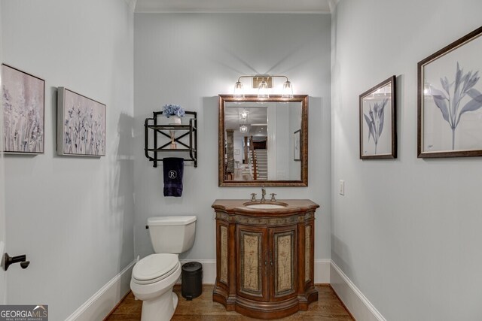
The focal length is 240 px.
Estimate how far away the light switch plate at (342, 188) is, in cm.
222.5
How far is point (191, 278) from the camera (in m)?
2.250
